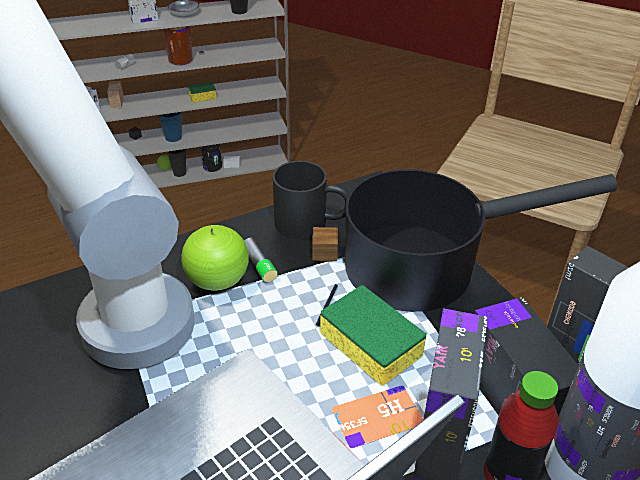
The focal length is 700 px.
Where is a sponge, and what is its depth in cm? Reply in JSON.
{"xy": [372, 334], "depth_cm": 77.9}
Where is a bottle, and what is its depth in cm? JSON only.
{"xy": [524, 430], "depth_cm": 61.1}
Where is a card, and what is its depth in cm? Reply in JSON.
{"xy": [377, 416], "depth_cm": 74.1}
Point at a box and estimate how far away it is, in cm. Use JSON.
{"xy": [447, 382], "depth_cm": 54.8}
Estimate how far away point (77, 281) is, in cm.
89.3
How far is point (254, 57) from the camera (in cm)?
242.9
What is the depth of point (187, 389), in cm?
75.1
